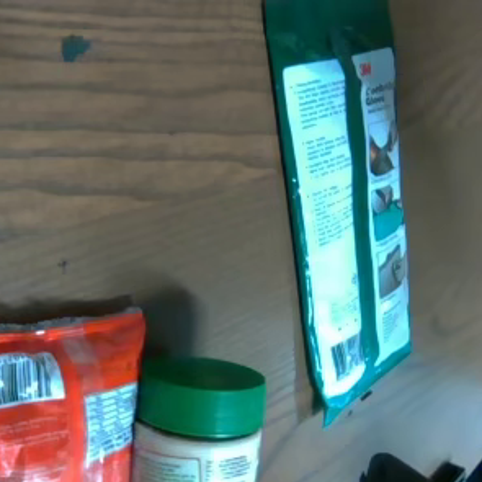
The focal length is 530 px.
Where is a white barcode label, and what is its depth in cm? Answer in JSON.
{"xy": [15, 378], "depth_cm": 21.1}
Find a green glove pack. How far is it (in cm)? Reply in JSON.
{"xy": [330, 38], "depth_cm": 34.2}
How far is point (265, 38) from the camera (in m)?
0.316
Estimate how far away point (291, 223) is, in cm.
35.9
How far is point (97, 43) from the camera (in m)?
0.244
